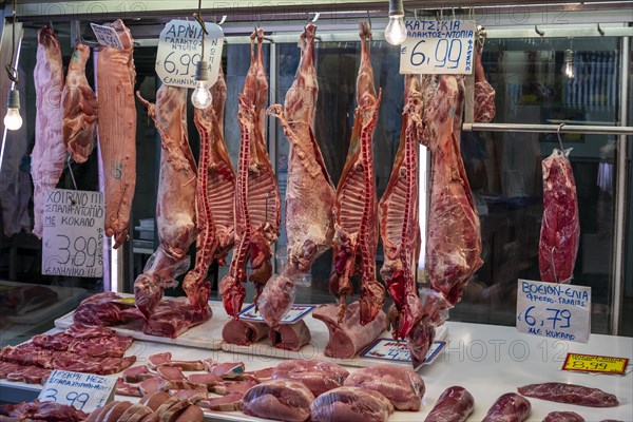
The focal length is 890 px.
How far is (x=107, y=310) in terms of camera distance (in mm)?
5133

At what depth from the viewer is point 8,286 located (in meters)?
5.40

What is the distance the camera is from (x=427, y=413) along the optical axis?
396cm

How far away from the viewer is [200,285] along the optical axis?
4.66m

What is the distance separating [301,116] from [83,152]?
4.14 ft

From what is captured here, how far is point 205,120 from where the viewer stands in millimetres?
4562

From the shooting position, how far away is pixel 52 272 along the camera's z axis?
187 inches

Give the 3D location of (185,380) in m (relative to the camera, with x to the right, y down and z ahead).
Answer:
(-0.63, 0.81, 4.27)

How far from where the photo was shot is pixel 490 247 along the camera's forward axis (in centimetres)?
601

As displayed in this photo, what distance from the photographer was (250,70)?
448 centimetres

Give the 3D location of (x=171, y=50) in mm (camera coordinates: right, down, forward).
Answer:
(-722, -801, 4434)

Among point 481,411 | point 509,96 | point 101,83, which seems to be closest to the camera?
point 481,411

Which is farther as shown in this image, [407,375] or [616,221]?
[616,221]

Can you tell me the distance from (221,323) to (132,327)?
1.67 ft

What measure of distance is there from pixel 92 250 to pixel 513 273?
2.85m

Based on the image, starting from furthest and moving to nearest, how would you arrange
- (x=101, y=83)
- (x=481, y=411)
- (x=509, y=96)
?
(x=509, y=96), (x=101, y=83), (x=481, y=411)

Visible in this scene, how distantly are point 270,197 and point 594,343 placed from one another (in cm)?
201

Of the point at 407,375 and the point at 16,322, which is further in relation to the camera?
the point at 16,322

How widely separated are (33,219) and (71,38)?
1145mm

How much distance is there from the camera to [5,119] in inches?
172

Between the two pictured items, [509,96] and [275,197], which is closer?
[275,197]

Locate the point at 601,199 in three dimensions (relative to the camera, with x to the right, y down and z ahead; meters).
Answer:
(1.82, -0.07, 5.67)

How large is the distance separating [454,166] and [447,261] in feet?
1.43
